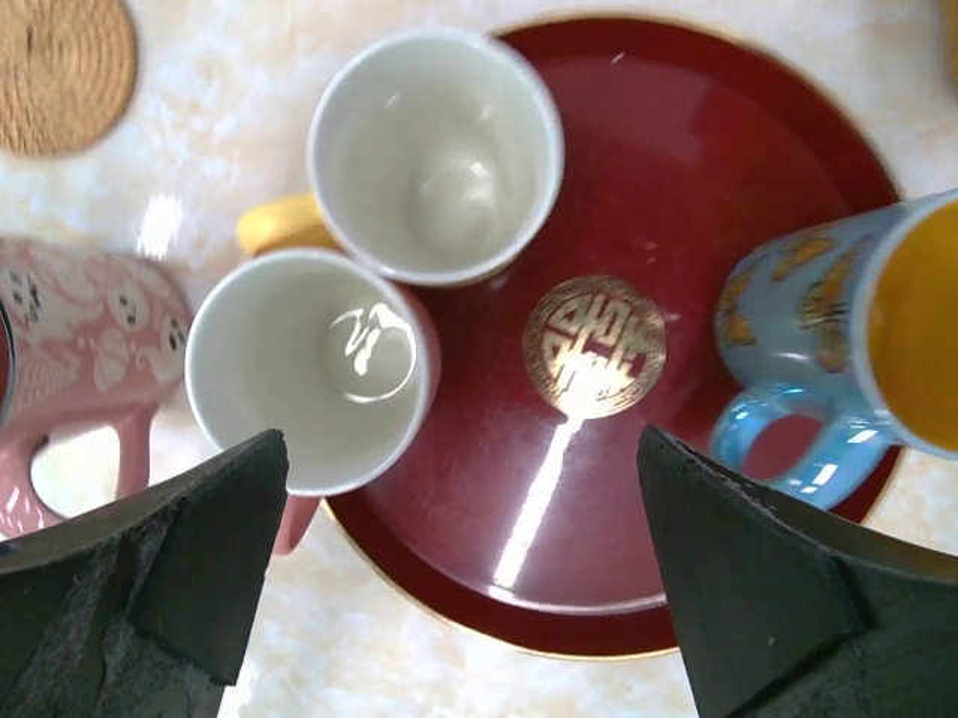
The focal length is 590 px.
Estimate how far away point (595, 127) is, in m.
0.28
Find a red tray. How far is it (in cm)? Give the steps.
Location: (707, 153)
Endpoints: (504, 639), (729, 41)
Span in pixels = √((729 - 504)² + (639 - 41)²) = 639 px
Real span ≈ 29.9 cm
Distance from the camera = focal length · real span / span in pixels = 590 · 29.9 / 639 = 27.6 cm
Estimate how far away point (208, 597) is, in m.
0.10
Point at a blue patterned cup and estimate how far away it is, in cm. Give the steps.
Location: (794, 317)
Endpoints: (834, 222), (834, 504)
Span in pixels = 504 - 222 = 282 px
Real span ≈ 10.3 cm
Distance from the camera = focal length · real span / span in pixels = 590 · 10.3 / 282 = 21.5 cm
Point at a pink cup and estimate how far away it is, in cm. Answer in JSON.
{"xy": [95, 320], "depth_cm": 22.2}
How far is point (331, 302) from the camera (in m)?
0.27
